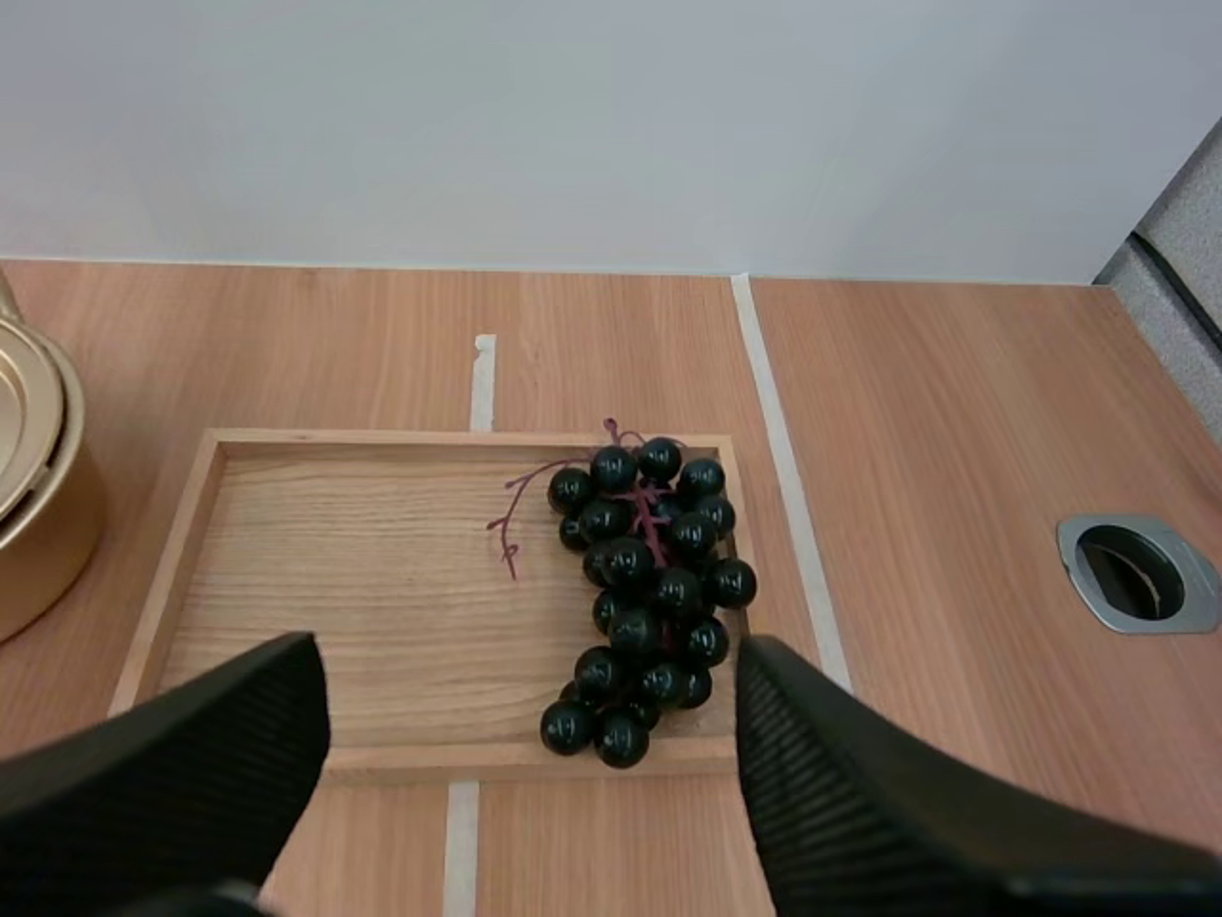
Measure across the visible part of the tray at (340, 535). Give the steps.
True span ~ 15.7 cm
Edge pixels: (422, 434), (422, 778)
Apparent span = 778 - 434 = 344 px
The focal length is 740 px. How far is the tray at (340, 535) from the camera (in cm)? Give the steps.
Depth = focal length * true span / apparent span = 740 * 15.7 / 344 = 33.8 cm
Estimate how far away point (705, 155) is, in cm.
41.3
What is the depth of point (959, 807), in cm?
6.4
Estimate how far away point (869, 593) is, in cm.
35.9
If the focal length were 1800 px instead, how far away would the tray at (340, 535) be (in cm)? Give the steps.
Depth = focal length * true span / apparent span = 1800 * 15.7 / 344 = 82.2 cm
